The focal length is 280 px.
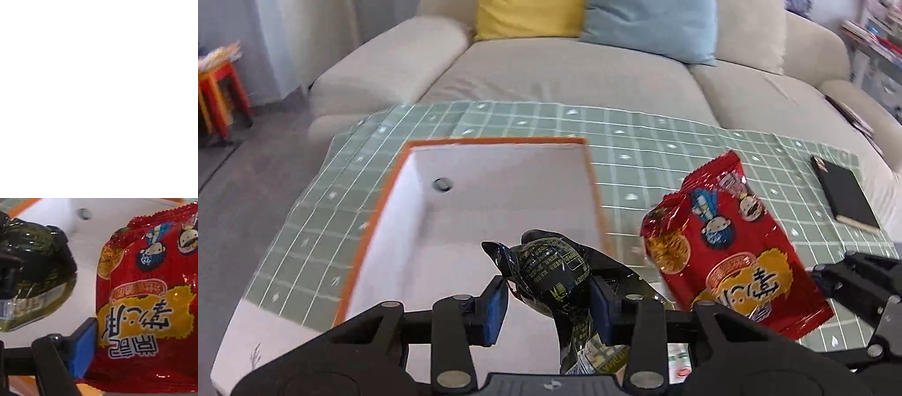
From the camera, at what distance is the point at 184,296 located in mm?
119

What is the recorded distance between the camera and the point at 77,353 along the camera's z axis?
4.33 inches

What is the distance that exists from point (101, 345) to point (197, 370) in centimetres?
4.7

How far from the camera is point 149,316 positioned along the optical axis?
0.126m

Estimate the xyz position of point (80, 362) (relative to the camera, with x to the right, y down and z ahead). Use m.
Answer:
(-0.008, 0.026, 0.113)

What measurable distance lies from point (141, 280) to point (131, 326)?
0.076ft

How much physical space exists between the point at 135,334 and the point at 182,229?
0.183 ft

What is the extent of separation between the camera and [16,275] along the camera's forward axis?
13.5 centimetres

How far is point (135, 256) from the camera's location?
0.478 feet

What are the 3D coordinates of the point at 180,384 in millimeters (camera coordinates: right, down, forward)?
(33, 38, 114)

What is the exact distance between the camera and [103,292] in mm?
151

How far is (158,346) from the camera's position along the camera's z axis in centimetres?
12.0

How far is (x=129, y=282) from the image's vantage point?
14.1cm

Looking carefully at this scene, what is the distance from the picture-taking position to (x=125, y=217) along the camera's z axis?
0.434 meters

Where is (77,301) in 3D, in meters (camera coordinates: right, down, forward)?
(-0.032, 0.007, 0.413)

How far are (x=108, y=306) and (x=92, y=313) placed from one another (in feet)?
0.826

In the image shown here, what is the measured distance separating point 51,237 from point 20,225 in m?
0.026
